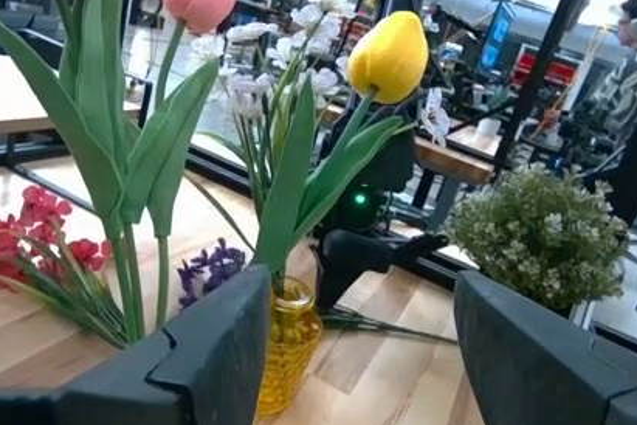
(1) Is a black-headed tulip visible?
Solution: no
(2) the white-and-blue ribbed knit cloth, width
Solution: I can't see the white-and-blue ribbed knit cloth here.
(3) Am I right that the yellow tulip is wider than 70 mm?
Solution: no
